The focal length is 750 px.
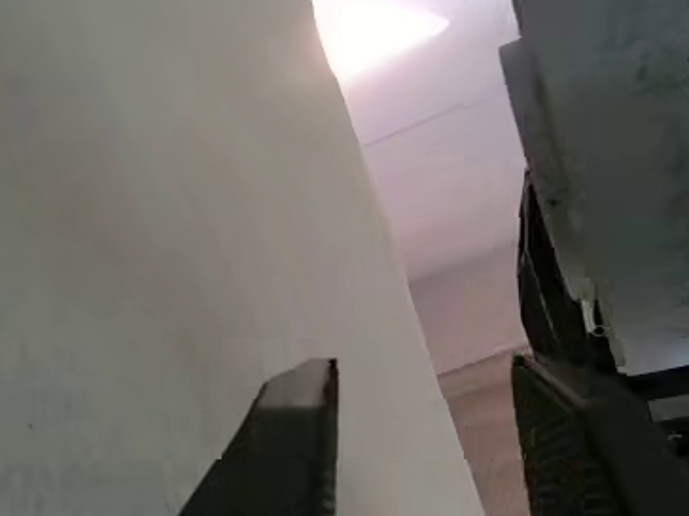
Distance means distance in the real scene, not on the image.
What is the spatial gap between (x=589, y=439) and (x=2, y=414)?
0.137 meters

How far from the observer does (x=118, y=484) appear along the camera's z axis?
0.192 metres

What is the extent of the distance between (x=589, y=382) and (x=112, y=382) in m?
0.156

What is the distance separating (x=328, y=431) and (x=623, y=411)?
0.030 meters

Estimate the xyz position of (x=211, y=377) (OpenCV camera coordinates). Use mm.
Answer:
(-48, 43, 265)

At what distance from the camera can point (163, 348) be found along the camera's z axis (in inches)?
9.55

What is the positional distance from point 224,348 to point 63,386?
0.102 m

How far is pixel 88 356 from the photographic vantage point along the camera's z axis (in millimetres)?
202

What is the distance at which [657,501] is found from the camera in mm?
63

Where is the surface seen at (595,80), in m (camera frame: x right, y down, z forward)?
(0.032, -0.023, 0.097)

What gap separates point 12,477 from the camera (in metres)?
0.159

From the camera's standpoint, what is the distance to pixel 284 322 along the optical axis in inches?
14.46

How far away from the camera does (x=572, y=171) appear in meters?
0.099

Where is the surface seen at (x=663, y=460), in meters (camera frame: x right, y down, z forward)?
(0.030, 0.019, 0.068)

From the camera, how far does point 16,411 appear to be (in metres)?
0.168

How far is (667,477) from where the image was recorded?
2.58 inches

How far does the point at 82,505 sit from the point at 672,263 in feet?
0.470
